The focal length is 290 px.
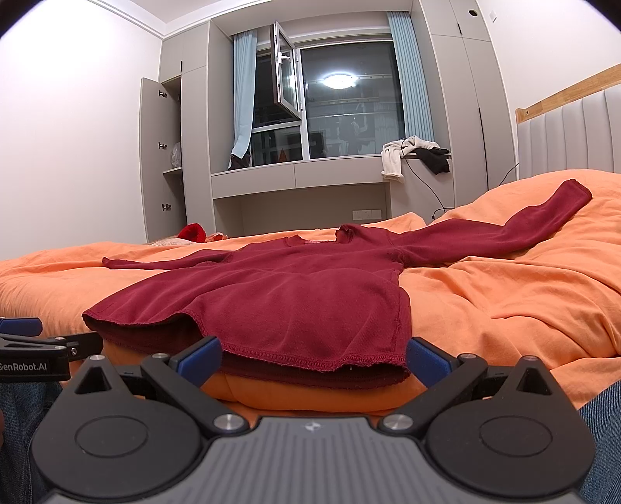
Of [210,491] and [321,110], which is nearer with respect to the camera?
[210,491]

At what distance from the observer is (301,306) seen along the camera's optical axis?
0.761ft

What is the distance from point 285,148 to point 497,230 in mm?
2648

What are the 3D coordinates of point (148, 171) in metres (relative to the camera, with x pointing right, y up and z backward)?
(-1.417, 0.861, -2.081)

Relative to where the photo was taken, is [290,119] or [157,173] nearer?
[157,173]

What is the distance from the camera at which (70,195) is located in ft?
4.454

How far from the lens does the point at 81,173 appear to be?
141.9 cm

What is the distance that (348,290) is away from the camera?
245 mm

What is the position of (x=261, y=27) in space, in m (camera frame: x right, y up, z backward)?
(-0.546, 2.513, -2.137)

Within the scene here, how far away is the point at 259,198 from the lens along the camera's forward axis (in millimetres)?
2655

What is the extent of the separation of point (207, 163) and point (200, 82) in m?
0.776

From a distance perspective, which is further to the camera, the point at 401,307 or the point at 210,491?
the point at 401,307

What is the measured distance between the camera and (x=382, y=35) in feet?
7.078

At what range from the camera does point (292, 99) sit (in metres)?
2.374

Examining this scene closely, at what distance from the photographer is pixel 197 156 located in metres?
2.119

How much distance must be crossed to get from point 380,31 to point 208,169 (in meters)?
2.165

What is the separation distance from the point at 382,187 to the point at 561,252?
230.8 cm

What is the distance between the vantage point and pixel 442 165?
1.793 meters

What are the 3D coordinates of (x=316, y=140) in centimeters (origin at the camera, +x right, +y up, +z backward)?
(2.3, 132.8, -272.4)

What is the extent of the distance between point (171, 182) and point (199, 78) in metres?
0.996

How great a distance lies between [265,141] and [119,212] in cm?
162.9

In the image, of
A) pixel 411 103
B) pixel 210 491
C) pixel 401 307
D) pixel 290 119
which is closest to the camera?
pixel 210 491

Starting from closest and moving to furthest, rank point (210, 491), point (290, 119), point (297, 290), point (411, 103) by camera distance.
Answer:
point (210, 491) < point (297, 290) < point (411, 103) < point (290, 119)
